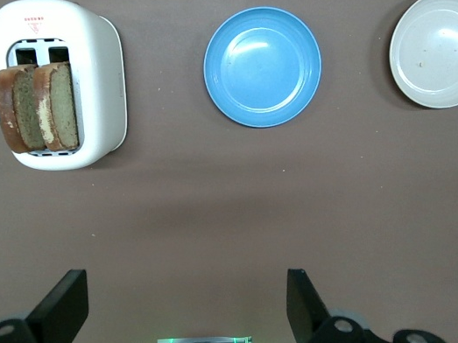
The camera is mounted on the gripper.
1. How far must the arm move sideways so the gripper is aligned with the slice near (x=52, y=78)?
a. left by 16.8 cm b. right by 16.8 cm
a
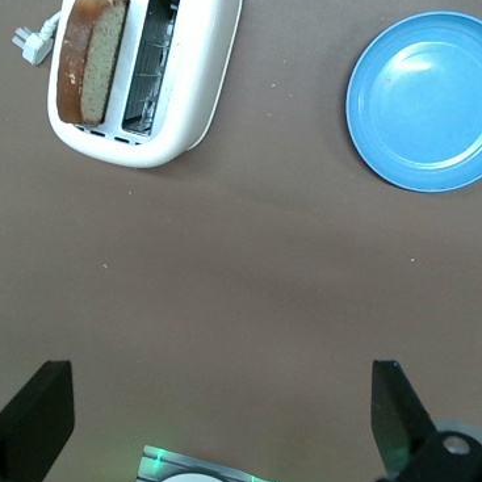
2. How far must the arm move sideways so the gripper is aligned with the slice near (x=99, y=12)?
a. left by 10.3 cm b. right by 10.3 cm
a
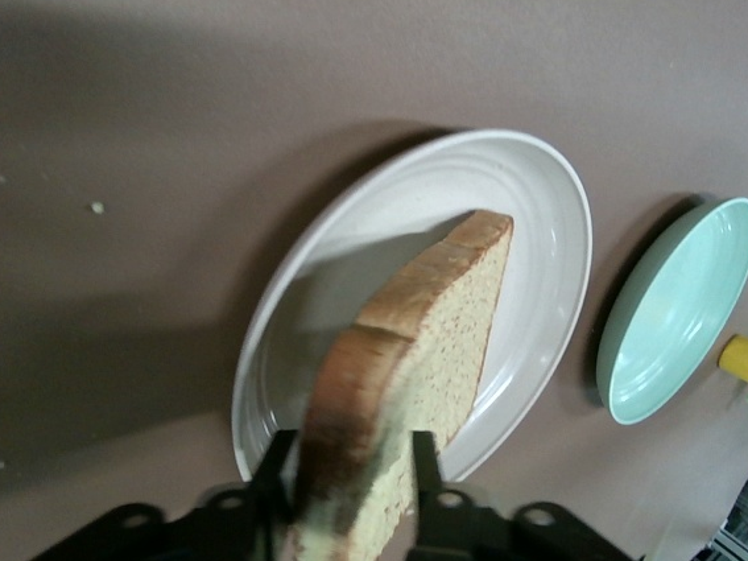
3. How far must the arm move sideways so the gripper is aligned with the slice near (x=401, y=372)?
right by 1.4 cm
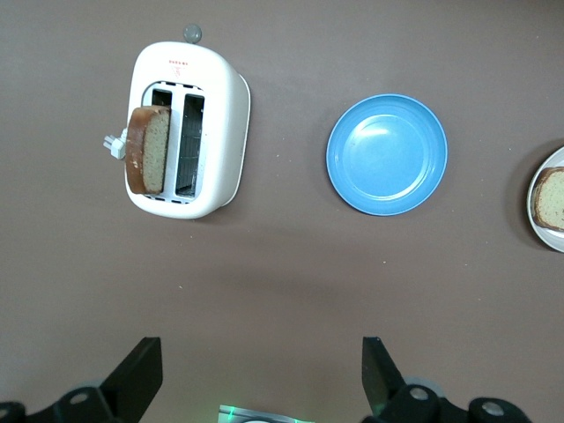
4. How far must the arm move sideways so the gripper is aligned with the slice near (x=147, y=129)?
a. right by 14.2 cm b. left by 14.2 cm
b
